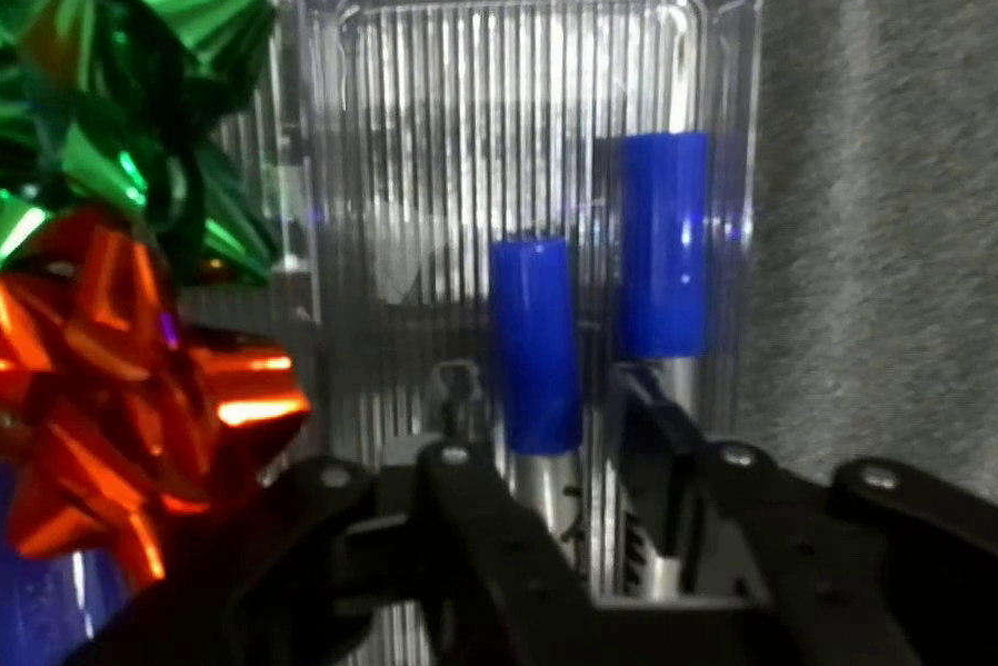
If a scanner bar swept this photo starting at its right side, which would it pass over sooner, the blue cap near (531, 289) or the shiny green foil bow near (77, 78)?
the blue cap

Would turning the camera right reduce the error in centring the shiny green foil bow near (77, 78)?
no

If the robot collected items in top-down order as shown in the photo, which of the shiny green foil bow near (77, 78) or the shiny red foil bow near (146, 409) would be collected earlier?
the shiny green foil bow

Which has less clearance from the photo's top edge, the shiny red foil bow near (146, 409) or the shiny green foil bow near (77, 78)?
the shiny green foil bow

